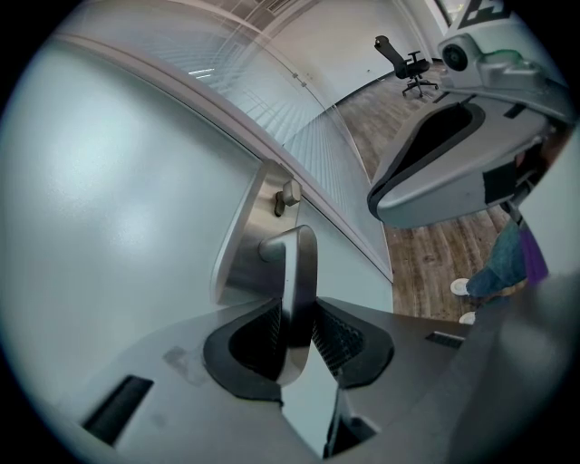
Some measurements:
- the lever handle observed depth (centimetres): 10
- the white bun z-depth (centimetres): Can't see any white bun.
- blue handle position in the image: Can't see any blue handle.
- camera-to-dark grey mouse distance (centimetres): Not in this picture.
